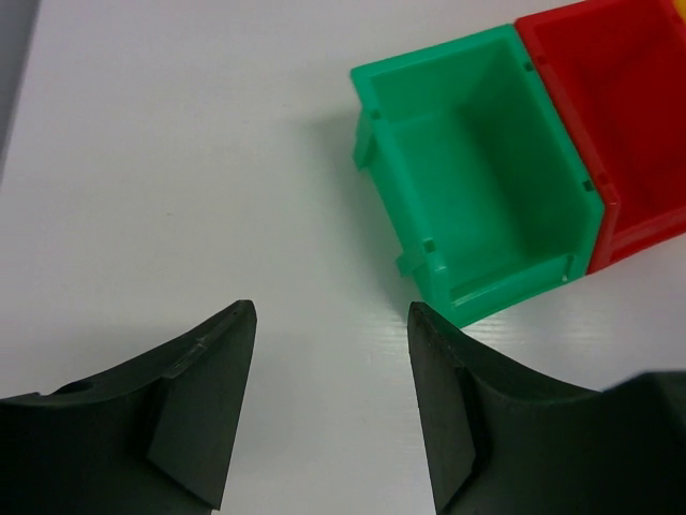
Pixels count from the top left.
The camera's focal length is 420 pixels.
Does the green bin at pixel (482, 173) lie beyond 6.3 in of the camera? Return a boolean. True
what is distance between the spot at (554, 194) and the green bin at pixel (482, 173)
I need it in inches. 2.7
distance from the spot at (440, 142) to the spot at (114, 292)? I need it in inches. 10.9
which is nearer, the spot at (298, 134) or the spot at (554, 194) spot at (554, 194)
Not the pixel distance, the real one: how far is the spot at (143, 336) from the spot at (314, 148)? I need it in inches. 7.6
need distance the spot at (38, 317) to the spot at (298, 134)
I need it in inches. 9.3
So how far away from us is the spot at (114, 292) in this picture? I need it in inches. 12.0
